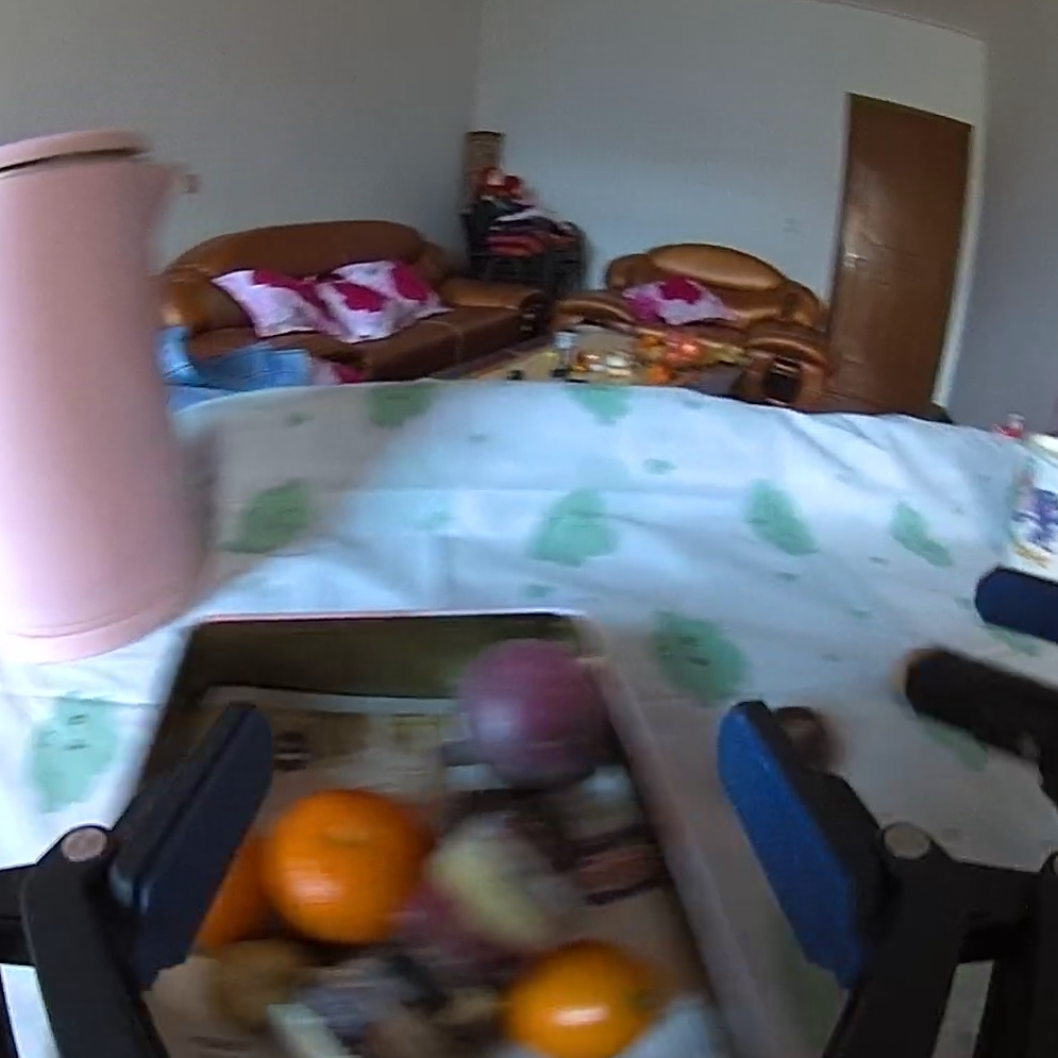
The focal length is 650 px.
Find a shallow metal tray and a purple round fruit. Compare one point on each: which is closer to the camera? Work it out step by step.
Shallow metal tray: at (384, 633), depth ≈ 23.2 cm
Purple round fruit: at (534, 702), depth ≈ 19.4 cm
Depths: 19.4 < 23.2
Answer: purple round fruit
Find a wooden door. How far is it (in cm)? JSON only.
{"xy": [900, 245], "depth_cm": 328.8}
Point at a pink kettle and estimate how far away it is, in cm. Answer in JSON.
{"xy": [33, 403], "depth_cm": 21.2}
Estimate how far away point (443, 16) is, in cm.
338.1
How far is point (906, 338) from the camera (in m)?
3.514
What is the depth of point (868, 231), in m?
3.350
